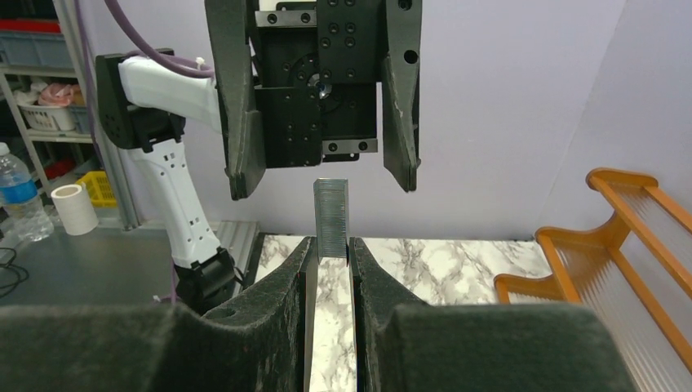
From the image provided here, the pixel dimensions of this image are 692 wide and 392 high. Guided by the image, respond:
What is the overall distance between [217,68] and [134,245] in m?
0.76

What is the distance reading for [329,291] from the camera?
0.72 m

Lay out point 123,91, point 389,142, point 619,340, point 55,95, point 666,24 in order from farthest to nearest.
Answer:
point 55,95 > point 666,24 > point 619,340 > point 123,91 > point 389,142

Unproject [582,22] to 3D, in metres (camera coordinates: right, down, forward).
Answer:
(0.468, -0.351, 0.700)

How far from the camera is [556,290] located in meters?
0.74

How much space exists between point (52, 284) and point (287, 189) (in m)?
0.50

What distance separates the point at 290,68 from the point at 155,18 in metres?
0.62

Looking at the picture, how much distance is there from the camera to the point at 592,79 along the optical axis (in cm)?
76.1

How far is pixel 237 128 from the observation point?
165mm

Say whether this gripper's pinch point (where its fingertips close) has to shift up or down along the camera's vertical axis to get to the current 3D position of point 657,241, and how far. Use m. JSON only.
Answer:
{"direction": "down", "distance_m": 0.039}

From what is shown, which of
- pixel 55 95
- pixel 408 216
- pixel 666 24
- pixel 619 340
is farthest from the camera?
pixel 55 95

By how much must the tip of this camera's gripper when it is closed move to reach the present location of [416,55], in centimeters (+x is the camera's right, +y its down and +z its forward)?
(4.2, -9.6, 4.2)

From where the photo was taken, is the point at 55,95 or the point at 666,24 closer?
the point at 666,24

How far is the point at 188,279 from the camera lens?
556mm

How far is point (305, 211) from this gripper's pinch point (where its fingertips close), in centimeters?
75.2

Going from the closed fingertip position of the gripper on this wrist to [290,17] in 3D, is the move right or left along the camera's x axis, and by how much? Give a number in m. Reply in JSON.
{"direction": "left", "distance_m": 0.029}

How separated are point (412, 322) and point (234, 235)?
874 mm

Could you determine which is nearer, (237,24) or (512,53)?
(237,24)

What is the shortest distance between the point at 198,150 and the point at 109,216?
0.31 metres

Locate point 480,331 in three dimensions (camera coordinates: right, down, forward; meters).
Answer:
(0.012, 0.012, 0.032)

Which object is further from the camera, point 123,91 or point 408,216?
point 408,216

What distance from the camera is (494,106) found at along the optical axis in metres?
0.78

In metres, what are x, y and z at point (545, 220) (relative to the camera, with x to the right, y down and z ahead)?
(0.519, 0.060, 0.926)

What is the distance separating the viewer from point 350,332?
25.41 inches

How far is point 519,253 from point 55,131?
2.33 metres

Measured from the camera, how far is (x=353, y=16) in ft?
0.67

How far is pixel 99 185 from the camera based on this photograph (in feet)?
6.67
